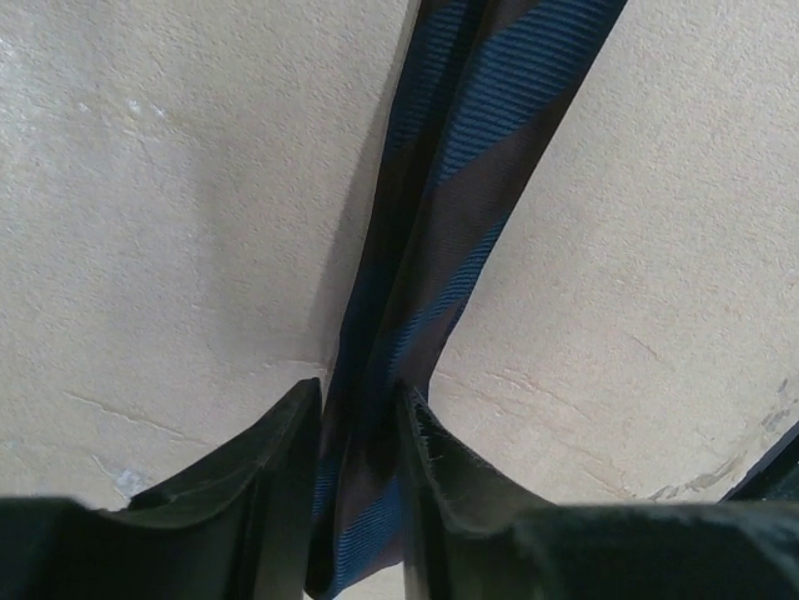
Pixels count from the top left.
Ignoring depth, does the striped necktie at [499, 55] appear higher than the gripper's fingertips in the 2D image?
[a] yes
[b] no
a
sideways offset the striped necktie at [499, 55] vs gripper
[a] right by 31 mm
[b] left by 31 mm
a
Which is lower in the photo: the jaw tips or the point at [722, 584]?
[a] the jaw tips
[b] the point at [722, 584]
b
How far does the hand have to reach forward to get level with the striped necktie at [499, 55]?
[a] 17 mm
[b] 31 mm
b
